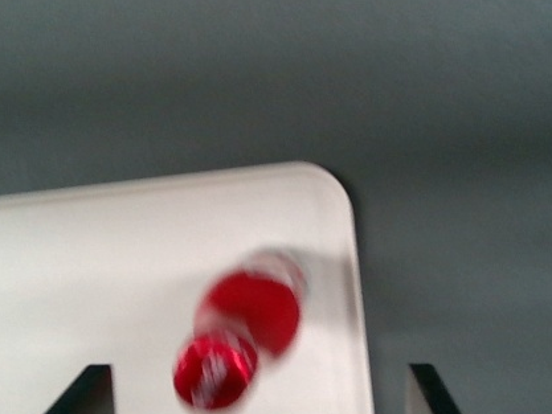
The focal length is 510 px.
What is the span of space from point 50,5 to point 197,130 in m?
0.140

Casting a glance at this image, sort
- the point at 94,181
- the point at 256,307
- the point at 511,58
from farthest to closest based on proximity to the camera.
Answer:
the point at 94,181, the point at 511,58, the point at 256,307

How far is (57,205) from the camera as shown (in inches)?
14.40

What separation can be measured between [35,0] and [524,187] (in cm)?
36.5

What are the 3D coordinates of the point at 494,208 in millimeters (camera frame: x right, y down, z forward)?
(146, 1, 338)

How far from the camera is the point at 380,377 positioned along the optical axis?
34.7cm

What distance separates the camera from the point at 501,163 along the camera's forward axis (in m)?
0.337

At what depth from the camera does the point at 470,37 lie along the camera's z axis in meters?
0.336

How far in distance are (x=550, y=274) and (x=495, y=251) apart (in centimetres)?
3.9

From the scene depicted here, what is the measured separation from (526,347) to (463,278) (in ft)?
0.203

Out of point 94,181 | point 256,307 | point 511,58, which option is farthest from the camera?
point 94,181

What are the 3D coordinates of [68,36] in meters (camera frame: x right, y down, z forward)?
(-0.148, -0.122, 0.362)

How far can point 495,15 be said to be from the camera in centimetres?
33.4

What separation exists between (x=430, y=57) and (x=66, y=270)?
0.294 metres

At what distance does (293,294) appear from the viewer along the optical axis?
25.7 cm

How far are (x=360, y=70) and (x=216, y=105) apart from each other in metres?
0.102

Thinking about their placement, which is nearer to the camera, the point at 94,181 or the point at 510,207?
the point at 510,207

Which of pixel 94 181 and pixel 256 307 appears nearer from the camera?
pixel 256 307

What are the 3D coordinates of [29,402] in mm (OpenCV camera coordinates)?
(-177, 141, 370)

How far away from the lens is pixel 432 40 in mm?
339

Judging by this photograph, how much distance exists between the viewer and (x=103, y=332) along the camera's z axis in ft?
1.195

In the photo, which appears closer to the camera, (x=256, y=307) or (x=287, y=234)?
(x=256, y=307)

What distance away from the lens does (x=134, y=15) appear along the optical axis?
35.7cm
